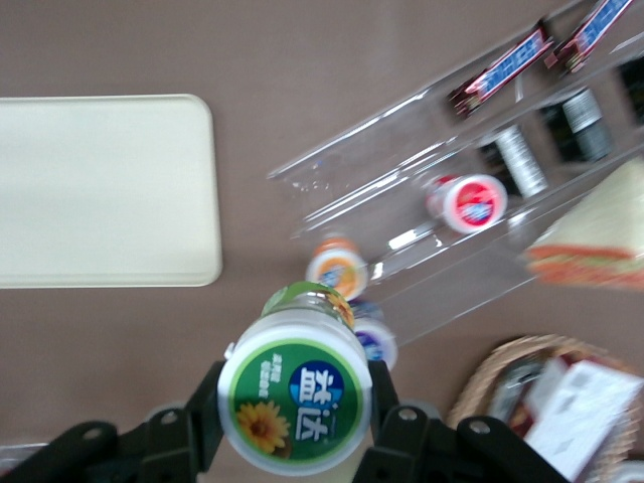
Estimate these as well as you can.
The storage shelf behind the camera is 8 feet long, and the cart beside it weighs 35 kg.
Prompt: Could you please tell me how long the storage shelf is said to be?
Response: 8 feet

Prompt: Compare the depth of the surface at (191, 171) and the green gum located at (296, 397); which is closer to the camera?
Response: The green gum located at (296, 397).

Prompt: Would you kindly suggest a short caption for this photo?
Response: Gripper reaching among snacks on a table

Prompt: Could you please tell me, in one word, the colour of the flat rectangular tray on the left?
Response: White

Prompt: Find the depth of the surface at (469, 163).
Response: 52.6 cm.

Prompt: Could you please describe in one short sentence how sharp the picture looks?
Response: The image is somewhat soft and blurry, especially towards the edges.

